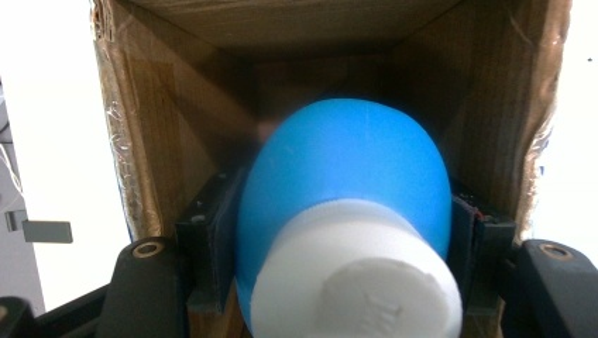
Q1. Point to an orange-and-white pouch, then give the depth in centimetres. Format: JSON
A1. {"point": null, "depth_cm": null}

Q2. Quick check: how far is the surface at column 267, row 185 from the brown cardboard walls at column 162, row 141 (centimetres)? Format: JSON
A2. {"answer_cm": 3.5}

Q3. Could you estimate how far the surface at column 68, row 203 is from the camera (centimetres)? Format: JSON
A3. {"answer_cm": 27.7}

